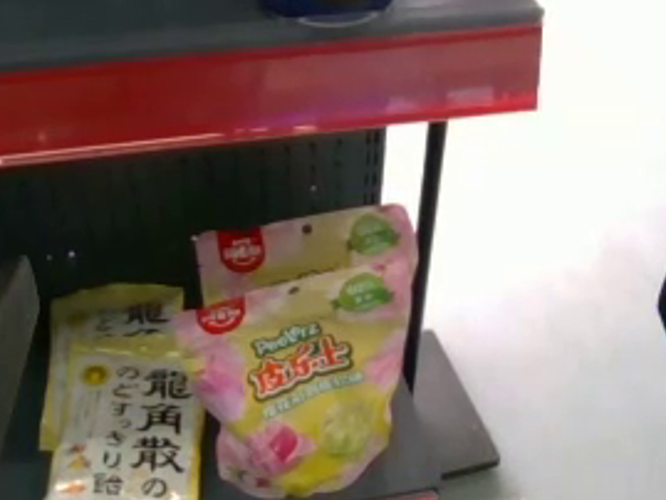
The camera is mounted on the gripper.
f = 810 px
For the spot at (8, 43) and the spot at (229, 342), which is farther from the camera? The spot at (229, 342)
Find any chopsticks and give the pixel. No chopsticks in this image
